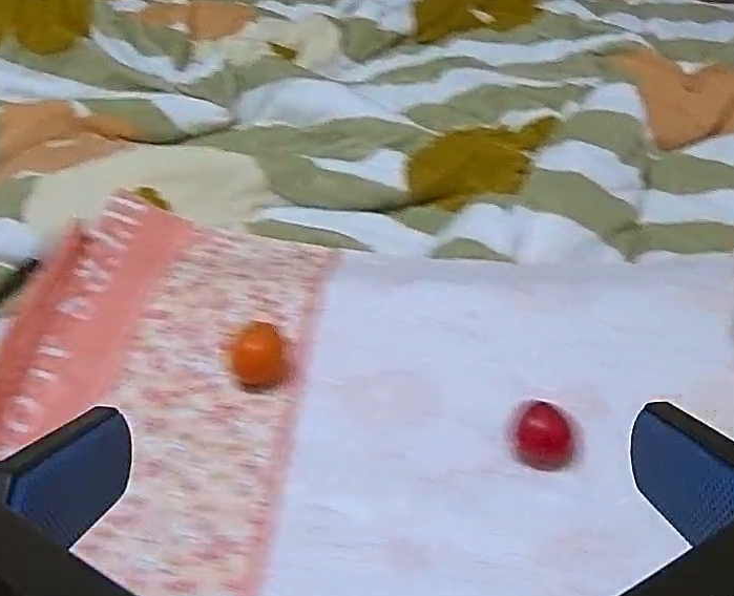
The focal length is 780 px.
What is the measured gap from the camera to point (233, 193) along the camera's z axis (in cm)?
86.4

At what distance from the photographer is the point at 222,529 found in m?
0.371

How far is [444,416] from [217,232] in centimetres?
24.7

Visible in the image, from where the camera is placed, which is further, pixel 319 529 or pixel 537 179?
pixel 537 179

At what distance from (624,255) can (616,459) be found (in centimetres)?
43.8

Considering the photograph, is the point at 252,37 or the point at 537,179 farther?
the point at 252,37

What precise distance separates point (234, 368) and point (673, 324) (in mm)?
260

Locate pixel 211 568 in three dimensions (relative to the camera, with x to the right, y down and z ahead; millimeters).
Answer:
(-74, 129, 353)

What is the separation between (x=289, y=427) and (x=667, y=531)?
20.3 cm

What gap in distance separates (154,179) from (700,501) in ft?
2.714

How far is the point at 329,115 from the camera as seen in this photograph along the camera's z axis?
982mm

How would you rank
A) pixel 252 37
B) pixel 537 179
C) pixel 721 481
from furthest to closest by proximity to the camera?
pixel 252 37 → pixel 537 179 → pixel 721 481

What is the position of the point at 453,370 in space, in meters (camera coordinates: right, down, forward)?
(0.048, 0.041, 0.441)

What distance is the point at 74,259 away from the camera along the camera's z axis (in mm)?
507

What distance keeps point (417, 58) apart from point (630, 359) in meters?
0.803

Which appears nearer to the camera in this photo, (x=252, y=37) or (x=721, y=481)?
(x=721, y=481)

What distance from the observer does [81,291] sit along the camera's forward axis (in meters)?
0.500

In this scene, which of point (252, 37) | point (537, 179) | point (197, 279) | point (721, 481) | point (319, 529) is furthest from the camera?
point (252, 37)

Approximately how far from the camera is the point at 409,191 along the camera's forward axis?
86.6 cm

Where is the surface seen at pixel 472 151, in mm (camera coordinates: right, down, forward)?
(121, -168, 889)

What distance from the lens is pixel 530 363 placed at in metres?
0.439

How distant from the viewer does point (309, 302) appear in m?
0.487

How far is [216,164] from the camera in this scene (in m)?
0.880
